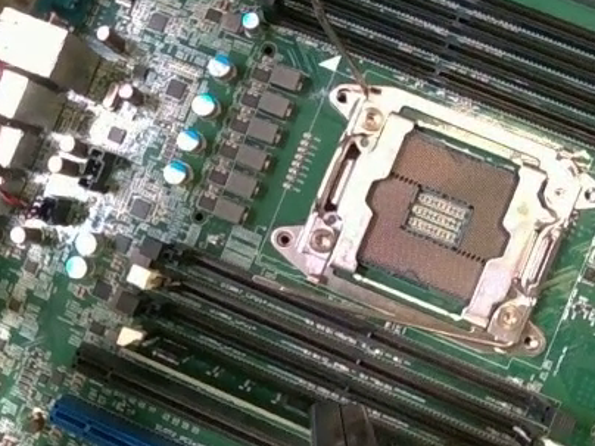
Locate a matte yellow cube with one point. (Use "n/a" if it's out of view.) n/a
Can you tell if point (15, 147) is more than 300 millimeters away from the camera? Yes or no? No
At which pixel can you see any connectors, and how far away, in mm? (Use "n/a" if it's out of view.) (94, 170), 210 millimeters
